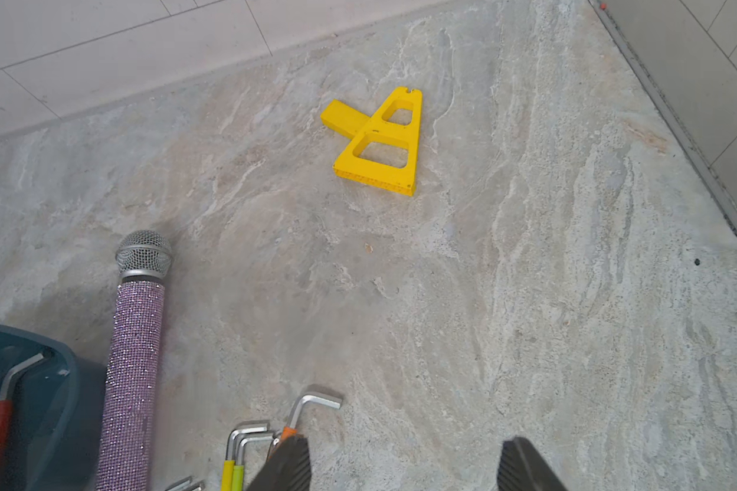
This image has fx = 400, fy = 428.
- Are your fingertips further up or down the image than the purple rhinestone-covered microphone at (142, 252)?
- Down
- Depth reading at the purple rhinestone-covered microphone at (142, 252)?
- About 422 millimeters
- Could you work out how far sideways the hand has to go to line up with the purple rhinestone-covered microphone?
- Left 283 millimeters
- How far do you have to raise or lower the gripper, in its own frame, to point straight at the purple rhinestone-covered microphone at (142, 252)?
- Down 125 millimeters
